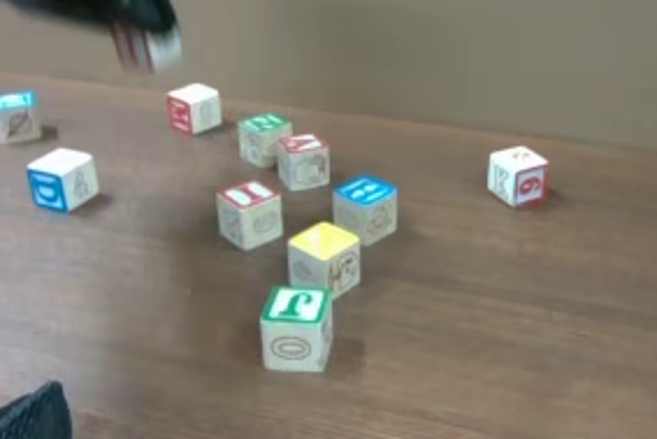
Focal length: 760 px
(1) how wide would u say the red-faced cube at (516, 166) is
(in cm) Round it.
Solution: 4
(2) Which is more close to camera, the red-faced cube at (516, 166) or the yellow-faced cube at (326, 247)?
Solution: yellow-faced cube
